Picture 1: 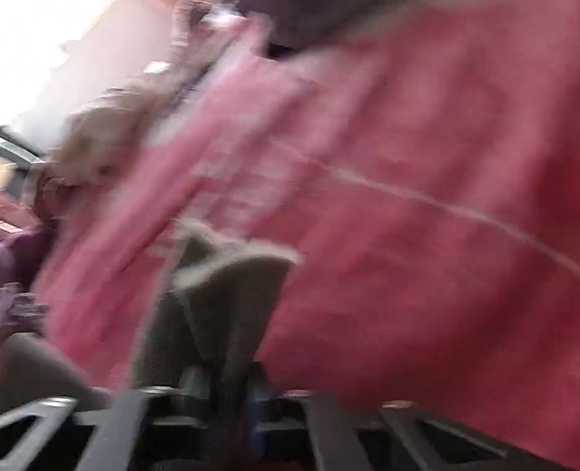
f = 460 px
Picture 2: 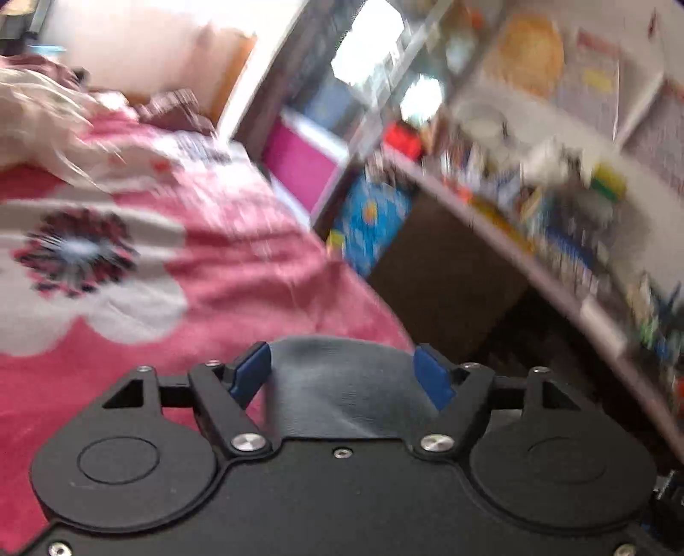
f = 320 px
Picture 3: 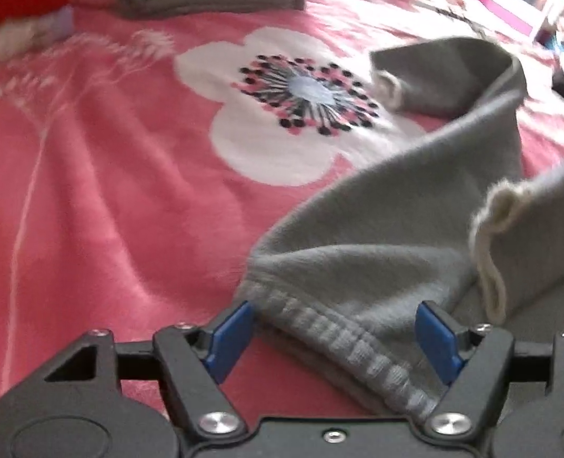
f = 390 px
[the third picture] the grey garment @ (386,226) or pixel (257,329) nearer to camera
pixel (257,329)

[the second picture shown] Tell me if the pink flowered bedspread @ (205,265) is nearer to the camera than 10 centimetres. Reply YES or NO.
NO

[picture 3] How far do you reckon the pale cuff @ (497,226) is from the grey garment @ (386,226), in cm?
about 6.2 centimetres

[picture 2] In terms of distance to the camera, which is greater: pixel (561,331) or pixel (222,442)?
pixel (561,331)

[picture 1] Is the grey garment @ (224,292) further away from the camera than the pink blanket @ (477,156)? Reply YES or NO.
NO

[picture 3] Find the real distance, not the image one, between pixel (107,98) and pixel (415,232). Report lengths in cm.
about 22.4 centimetres

